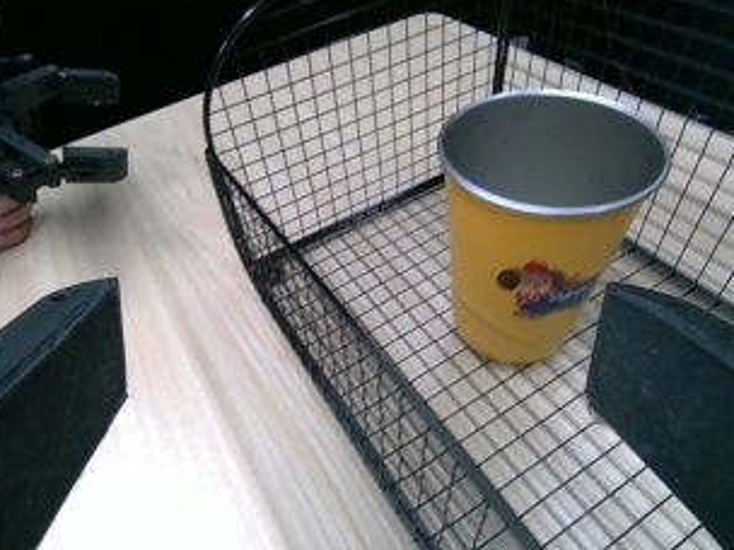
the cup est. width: 7.5 centimetres.
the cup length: 11.9 centimetres.
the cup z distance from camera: 18.9 centimetres.
